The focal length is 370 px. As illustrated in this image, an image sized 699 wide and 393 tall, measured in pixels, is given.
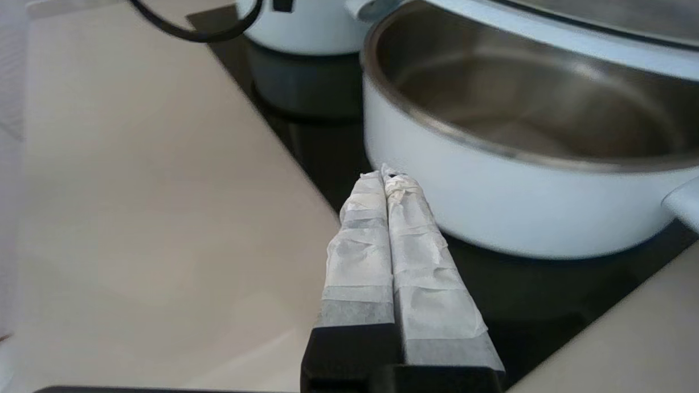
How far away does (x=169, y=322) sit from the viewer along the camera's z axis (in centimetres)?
28.2

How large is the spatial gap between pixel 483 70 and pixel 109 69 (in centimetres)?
57.7

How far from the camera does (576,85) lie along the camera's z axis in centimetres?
43.8

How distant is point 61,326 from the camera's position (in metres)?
0.287

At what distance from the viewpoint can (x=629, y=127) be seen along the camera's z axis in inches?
14.92

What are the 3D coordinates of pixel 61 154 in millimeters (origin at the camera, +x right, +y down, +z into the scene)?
(-348, -51, 444)

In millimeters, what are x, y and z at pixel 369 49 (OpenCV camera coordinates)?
(19, -136, 339)

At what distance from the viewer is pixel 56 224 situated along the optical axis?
1.192 feet

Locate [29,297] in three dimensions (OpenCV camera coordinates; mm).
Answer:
(-268, 84, 307)

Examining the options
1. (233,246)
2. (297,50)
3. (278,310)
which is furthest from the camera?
(297,50)

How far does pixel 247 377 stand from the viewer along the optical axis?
25.0 cm

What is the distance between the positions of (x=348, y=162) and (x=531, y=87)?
0.251 meters

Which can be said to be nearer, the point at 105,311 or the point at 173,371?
the point at 173,371

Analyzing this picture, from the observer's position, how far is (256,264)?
0.314 meters

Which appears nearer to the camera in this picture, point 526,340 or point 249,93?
point 526,340

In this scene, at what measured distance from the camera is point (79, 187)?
0.401 m

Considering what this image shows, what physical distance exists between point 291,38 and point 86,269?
0.409m

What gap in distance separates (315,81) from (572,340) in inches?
17.04

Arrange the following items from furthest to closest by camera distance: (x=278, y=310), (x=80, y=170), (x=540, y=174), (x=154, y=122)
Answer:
(x=154, y=122) → (x=80, y=170) → (x=278, y=310) → (x=540, y=174)

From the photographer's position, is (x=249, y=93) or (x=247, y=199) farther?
(x=249, y=93)

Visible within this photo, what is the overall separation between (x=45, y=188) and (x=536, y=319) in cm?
50.1

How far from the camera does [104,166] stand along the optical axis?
0.422 m

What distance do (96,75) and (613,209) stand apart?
70.0 centimetres
